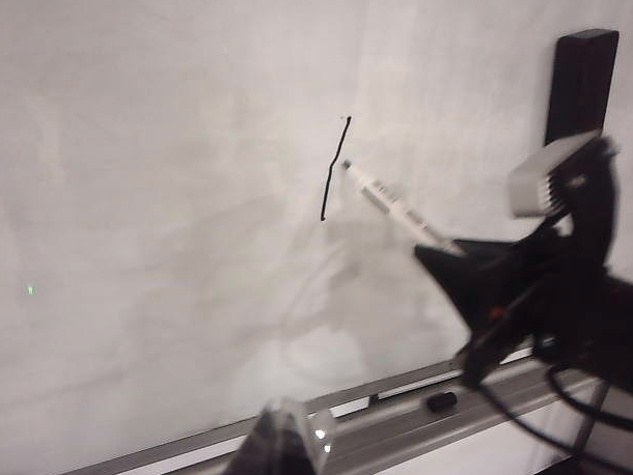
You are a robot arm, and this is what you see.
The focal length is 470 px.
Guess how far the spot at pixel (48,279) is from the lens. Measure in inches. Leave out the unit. 12.5
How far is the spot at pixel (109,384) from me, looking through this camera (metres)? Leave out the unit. 0.374
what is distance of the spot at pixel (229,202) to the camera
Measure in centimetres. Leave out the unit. 35.2
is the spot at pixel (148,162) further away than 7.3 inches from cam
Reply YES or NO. YES
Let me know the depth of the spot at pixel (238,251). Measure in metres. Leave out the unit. 0.373
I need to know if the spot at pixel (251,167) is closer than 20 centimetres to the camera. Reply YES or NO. NO
